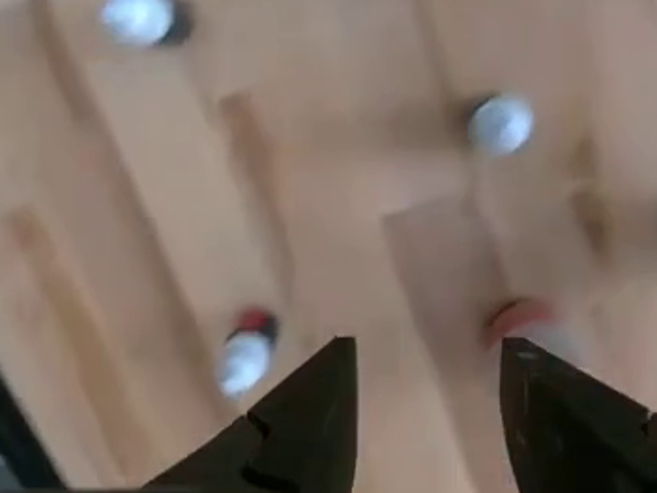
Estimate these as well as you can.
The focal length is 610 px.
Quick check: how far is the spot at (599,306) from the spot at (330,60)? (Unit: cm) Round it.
Around 15 centimetres.

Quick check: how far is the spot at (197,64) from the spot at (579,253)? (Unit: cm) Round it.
Around 17 centimetres.

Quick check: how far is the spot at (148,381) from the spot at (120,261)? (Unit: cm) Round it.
Around 6 centimetres.

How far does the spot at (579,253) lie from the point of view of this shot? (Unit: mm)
Around 239 millimetres.

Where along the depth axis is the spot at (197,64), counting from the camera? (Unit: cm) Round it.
Around 23 centimetres.

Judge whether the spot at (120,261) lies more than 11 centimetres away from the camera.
Yes.

